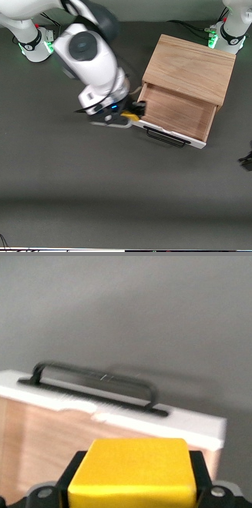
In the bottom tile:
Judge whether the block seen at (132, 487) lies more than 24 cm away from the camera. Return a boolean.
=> False
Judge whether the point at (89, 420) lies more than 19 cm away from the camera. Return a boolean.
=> True
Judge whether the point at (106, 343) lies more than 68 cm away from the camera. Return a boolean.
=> False
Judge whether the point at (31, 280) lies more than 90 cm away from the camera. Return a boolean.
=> False
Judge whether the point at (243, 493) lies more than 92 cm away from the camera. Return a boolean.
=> False
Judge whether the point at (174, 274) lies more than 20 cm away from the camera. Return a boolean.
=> True
